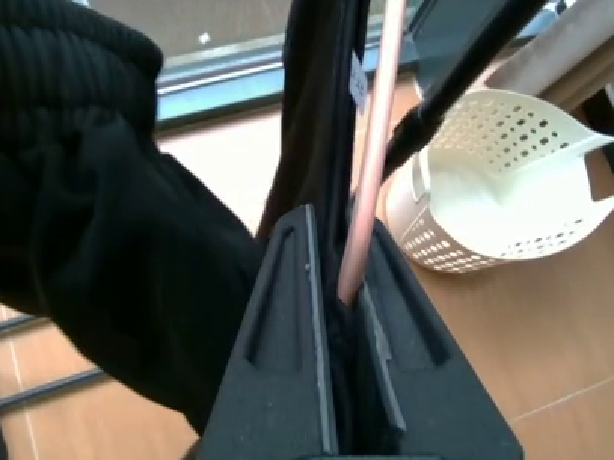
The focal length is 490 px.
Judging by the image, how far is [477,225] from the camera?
132.7cm

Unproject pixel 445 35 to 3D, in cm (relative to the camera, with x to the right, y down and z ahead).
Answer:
(35.6, -50.1, 128.0)

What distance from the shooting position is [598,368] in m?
1.319

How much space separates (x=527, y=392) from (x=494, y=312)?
0.720 ft

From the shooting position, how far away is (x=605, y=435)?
1269 millimetres

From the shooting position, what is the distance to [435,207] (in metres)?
1.326

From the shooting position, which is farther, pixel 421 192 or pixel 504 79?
pixel 504 79

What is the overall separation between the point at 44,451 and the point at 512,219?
127.9 centimetres

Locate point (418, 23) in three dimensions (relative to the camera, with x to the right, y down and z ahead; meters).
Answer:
(0.303, -0.564, 1.355)

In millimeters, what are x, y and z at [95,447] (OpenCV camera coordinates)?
(-479, 493, 1072)

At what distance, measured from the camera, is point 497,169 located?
4.329 feet

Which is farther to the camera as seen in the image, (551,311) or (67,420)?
(551,311)

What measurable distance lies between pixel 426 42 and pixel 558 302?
0.804 metres

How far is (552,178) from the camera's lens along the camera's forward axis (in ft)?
3.938

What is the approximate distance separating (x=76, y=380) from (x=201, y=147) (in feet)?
2.147

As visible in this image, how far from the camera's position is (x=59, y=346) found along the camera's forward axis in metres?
1.109

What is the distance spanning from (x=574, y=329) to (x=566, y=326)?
0.023 m

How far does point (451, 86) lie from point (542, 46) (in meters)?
0.981

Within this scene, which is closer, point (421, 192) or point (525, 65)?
point (421, 192)

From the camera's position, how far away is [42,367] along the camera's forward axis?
3.585 ft

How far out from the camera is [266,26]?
3.941ft
